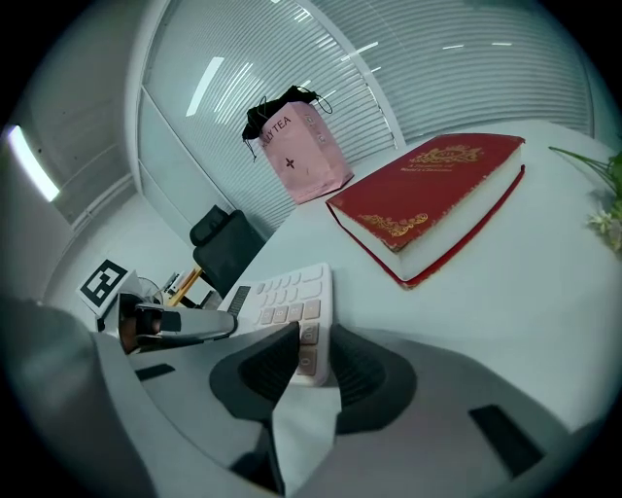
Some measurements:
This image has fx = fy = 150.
1. What distance separates the spot at column 338, row 328 from the camera? No need to be exact.
95mm
2. camera to the spot at column 207, row 291 distance pls
No need to be exact.
2458mm
3. What's the camera depth reading for the spot at column 372, row 227? No need to be exact.
112mm
